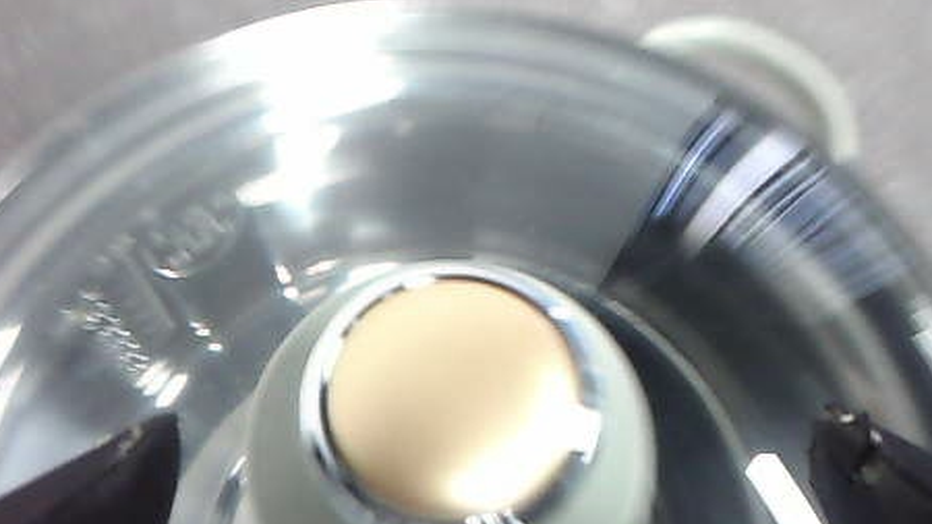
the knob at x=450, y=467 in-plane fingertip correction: 0.7 cm to the left and 1.0 cm down.
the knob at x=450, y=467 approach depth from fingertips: 0.8 cm.
